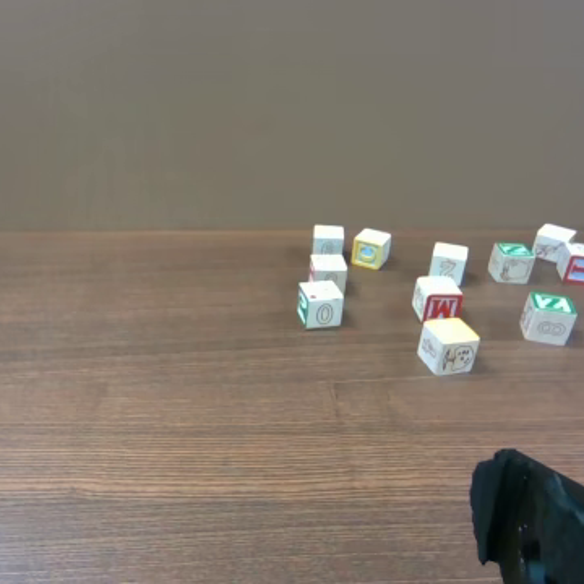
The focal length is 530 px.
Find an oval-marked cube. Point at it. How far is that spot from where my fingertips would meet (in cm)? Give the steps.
Where the fingertips would meet: at (229, 479), depth ~ 9.5 cm
Oval-marked cube: at (511, 261), depth ~ 50.3 cm
Ahead = object depth - fingertip depth = 50.3 - 9.5 = 40.8 cm
Right of the fingertips ~ 26.7 cm
Down from the fingertips ~ -6.4 cm
Distance = sqrt(ahead**2 + right**2 + down**2) = sqrt(40.8**2 + 26.7**2 + (-6.4)**2) = 49.2 cm
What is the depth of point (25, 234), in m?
0.611
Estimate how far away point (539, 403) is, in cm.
36.3
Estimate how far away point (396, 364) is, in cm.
40.0
